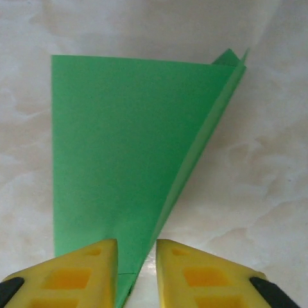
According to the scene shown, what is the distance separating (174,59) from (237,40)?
0.029 m

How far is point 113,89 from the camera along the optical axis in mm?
111

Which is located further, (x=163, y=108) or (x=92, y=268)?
(x=163, y=108)

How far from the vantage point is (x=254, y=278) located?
64 mm

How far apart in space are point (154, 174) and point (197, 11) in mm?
75

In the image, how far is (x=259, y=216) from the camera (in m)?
0.124

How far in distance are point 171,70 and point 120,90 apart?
0.023 metres

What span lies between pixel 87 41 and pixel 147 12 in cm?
3.1

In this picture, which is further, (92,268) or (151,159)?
(151,159)

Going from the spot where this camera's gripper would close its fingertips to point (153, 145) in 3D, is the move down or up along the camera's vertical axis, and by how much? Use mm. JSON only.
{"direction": "up", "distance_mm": 40}

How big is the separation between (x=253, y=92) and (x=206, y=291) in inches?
3.54

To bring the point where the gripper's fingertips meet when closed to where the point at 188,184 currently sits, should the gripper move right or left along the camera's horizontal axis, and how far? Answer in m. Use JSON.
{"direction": "right", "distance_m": 0.022}

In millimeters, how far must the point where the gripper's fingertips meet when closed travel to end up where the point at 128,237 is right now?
28

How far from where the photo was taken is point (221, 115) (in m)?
0.118

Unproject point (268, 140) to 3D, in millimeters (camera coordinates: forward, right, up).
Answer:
(120, 53, 6)

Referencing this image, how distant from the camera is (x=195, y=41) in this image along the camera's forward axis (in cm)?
11.6

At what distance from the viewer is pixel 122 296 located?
130 millimetres

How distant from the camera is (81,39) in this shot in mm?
117

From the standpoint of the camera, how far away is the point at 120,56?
118 mm

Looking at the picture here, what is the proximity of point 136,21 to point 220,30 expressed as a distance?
38 millimetres

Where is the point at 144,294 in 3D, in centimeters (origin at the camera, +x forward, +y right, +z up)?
(13.1, -0.5, -7.4)

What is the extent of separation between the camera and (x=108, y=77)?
4.33 inches

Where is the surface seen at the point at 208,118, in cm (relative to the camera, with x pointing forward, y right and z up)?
(11.5, 2.4, 1.6)

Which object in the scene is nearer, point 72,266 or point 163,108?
point 72,266

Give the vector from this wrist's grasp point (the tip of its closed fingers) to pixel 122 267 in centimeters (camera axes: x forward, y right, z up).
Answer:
(2.7, -0.9, -1.8)
